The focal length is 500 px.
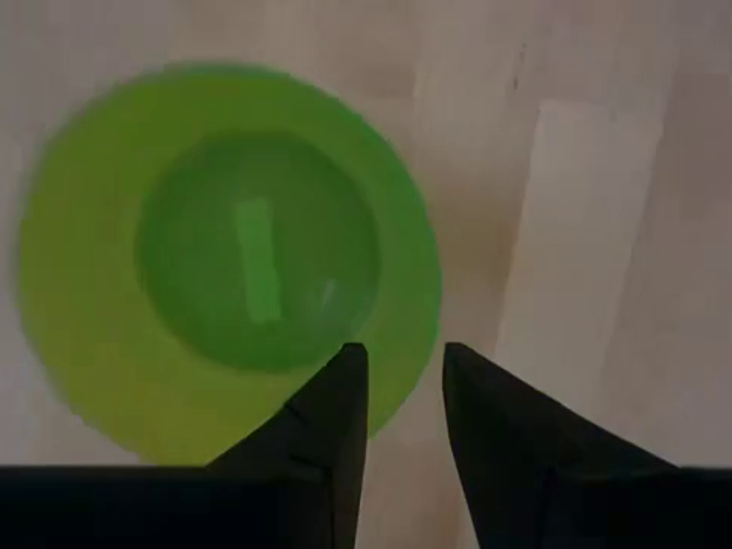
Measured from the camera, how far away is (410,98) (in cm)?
16.4

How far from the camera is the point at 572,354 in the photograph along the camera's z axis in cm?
18.5

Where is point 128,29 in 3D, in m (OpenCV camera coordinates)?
(-0.077, -0.079, 0.159)

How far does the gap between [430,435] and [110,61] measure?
0.175 meters

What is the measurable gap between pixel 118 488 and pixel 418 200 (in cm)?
14.7

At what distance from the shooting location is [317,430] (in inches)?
2.61

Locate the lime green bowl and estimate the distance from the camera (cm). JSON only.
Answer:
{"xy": [227, 260], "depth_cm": 17.5}

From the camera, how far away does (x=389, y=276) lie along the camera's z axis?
177mm

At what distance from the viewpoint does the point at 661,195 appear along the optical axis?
0.172 m

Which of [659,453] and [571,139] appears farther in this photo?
[659,453]

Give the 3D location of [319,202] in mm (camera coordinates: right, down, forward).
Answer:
(-16, -25, 171)

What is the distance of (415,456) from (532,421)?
135 millimetres

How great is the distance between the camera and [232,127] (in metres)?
0.165

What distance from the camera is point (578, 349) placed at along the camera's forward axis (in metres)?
0.185

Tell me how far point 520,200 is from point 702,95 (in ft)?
0.226

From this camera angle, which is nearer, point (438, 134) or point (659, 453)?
point (438, 134)

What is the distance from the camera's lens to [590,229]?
0.572ft
